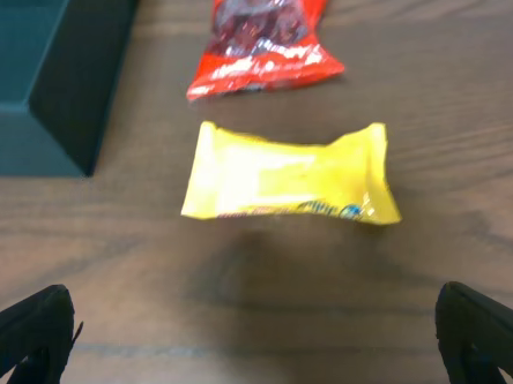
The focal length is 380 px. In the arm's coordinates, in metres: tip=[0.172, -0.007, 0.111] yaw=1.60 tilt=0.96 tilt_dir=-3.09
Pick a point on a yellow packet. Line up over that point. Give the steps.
Yellow packet: at (258, 177)
Going straight down, the gripper lands at: (256, 355)
Gap right in the image ~ 0.002 m
Gap up in the image ~ 0.097 m
Image right, in the arm's axes = (cos(yaw), sin(yaw)) = (cos(1.60), sin(1.60)) = (-0.029, 1.000)
Image up, in the arm's axes = (-sin(yaw), cos(yaw)) = (-1.000, -0.029)
Move = gap right * image right + gap up * image up = 0.002 * (-0.029, 1.000) + 0.097 * (-1.000, -0.029) = (-0.097, -0.001) m
Target = tip + move = (0.172, -0.007) + (-0.097, -0.001) = (0.075, -0.008) m
Distance to move = sqrt((-0.097)**2 + (-0.001)**2) = 0.097 m
Already lined up (within 0.02 m)? 0.097 >= 0.02, so no
